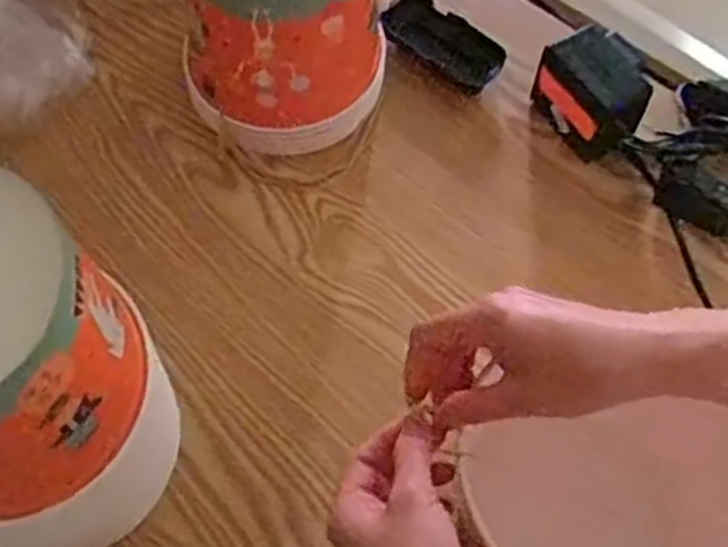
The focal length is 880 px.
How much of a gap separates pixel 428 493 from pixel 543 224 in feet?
1.057

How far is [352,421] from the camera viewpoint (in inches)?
24.11

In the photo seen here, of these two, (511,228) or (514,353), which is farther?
(511,228)

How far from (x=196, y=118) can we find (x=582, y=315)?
41.0 centimetres

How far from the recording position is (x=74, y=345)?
39.6cm

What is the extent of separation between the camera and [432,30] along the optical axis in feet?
2.428

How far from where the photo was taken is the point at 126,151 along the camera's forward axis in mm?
703

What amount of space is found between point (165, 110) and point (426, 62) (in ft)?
0.735

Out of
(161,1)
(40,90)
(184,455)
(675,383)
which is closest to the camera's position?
(675,383)

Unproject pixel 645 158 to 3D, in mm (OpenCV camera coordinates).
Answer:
(211, -87, 681)

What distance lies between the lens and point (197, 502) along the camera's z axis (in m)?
0.584

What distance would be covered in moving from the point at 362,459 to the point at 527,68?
40.6 cm

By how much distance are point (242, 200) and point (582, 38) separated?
0.943 ft

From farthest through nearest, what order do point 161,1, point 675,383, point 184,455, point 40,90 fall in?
point 161,1, point 40,90, point 184,455, point 675,383

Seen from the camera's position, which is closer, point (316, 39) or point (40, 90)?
point (316, 39)

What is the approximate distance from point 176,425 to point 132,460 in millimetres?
38

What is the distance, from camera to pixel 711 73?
763mm

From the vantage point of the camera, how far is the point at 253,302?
2.144 ft

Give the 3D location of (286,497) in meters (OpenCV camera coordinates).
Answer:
(-0.052, 0.148, 0.589)

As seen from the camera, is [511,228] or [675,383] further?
[511,228]

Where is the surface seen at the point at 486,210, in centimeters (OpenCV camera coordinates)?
(9.5, -5.0, 70.0)

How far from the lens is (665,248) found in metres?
0.679

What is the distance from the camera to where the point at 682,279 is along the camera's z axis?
66.9 centimetres
